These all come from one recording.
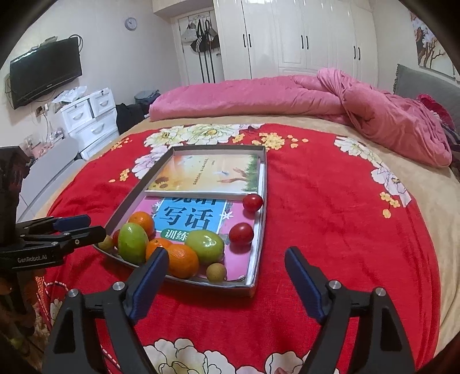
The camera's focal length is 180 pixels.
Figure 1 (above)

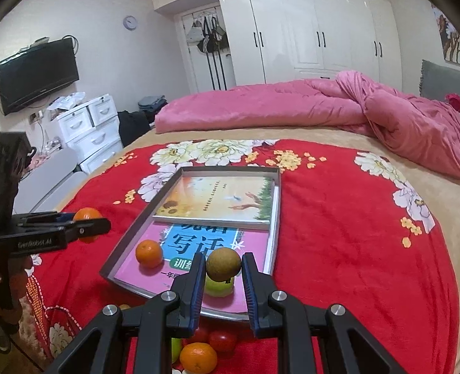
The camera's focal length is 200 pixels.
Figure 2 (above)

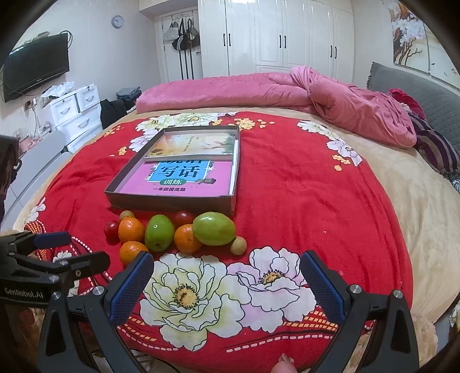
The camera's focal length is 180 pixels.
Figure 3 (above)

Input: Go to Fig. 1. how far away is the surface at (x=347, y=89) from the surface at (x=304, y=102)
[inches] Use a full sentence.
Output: From the surface at (x=304, y=102) to the surface at (x=347, y=89) it is 7.9 inches.
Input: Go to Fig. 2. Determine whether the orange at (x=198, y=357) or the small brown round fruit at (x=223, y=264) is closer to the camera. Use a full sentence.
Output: Of the orange at (x=198, y=357) and the small brown round fruit at (x=223, y=264), nearest the camera position is the small brown round fruit.
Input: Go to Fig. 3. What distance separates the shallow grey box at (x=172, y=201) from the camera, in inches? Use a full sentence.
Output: From the lens, the shallow grey box at (x=172, y=201) is about 9.6 inches away.
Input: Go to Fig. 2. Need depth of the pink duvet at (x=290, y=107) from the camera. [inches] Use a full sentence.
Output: Judging by eye, the pink duvet at (x=290, y=107) is 26.6 inches from the camera.
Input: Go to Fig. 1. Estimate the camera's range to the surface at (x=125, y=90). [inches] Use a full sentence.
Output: From the lens, the surface at (x=125, y=90) is about 64.6 inches away.
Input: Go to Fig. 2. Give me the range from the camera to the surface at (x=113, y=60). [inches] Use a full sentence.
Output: Along the camera's viewing axis, the surface at (x=113, y=60) is 62.4 inches out.
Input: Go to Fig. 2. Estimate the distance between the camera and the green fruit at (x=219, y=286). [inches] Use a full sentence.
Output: The green fruit at (x=219, y=286) appears at a camera distance of 7.3 inches.
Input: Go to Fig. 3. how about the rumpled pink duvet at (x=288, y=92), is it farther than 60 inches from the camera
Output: no
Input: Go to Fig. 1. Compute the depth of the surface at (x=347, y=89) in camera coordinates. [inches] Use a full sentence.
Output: The distance from the camera to the surface at (x=347, y=89) is 16.3 inches.
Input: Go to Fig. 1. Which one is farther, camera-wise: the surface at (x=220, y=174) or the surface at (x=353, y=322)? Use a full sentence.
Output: Of the two, the surface at (x=220, y=174) and the surface at (x=353, y=322), the farther is the surface at (x=220, y=174).
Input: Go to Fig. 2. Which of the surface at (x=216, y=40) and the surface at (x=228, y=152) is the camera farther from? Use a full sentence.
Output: Between the surface at (x=216, y=40) and the surface at (x=228, y=152), the object deeper in the scene is the surface at (x=216, y=40).
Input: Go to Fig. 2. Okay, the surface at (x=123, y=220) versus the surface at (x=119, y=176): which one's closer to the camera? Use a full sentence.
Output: Comparing the surface at (x=123, y=220) and the surface at (x=119, y=176), the smaller distance from the camera belongs to the surface at (x=123, y=220).
